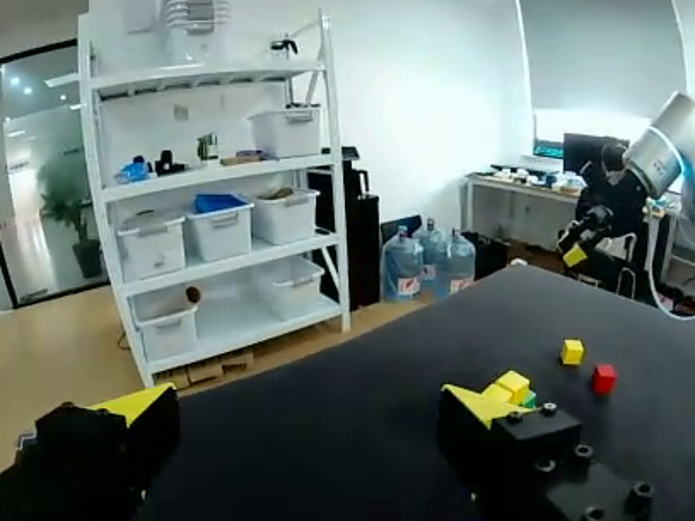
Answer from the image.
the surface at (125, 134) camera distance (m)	1.54
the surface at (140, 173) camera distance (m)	1.31
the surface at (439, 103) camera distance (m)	2.62
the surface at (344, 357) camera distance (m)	0.57
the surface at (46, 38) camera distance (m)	1.71
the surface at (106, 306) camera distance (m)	2.33
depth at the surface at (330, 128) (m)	1.66
